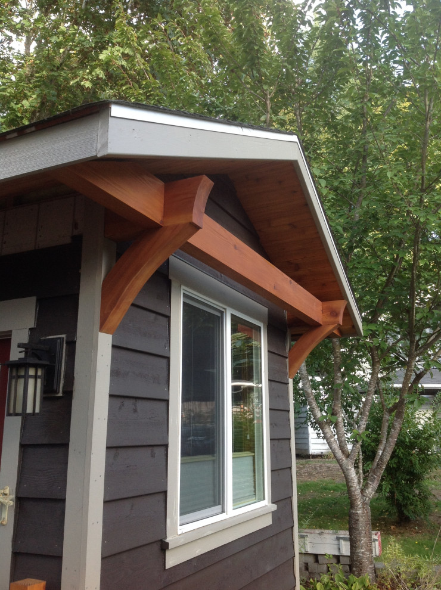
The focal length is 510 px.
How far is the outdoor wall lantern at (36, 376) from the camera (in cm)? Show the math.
Edges: (31, 343), (31, 415)
True size: about 30.8 cm
Size in pixels = 415 - 343 = 72 px
Depth = focal length * true size / size in pixels = 510 * 30.8 / 72 = 218.2 cm
